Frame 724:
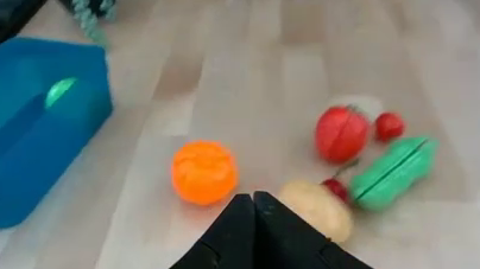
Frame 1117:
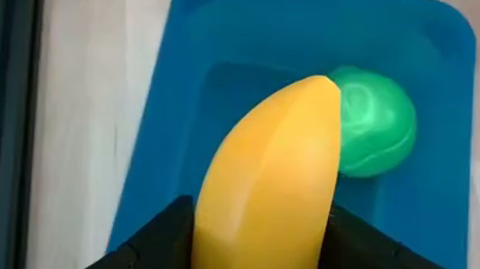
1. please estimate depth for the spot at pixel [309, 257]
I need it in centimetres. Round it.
8 centimetres
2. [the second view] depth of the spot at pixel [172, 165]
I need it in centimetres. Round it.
20 centimetres
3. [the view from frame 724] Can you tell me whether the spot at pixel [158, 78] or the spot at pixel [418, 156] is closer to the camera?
The spot at pixel [418, 156]
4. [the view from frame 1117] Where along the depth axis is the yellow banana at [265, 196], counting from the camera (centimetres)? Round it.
8 centimetres
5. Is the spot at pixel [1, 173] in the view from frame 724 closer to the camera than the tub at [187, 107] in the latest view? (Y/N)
N
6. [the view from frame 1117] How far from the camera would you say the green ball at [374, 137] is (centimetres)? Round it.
17 centimetres
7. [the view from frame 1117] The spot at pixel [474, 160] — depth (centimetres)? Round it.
21 centimetres
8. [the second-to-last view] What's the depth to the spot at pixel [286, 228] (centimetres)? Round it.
8 centimetres
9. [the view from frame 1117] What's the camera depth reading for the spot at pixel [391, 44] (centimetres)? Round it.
18 centimetres
